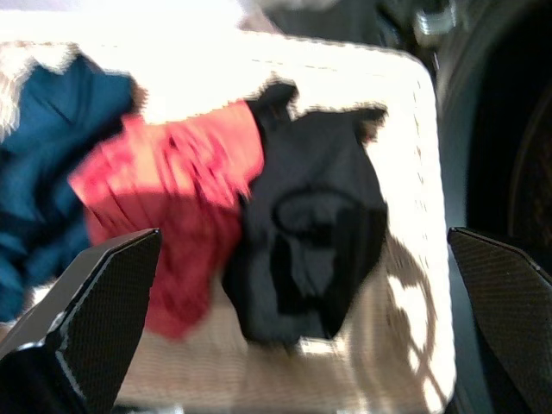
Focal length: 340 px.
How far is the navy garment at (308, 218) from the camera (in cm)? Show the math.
Actual size ≈ 12.7 cm
Edges: (243, 209), (385, 230)
Size in the image = √((385 − 243)² + (230 − 209)²) = 144 px
Depth = focal length × actual size ÷ size in the image = 340 × 12.7 ÷ 144 = 30.0 cm
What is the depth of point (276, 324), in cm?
28.2
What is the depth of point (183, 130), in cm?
27.7
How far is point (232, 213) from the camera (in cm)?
28.9
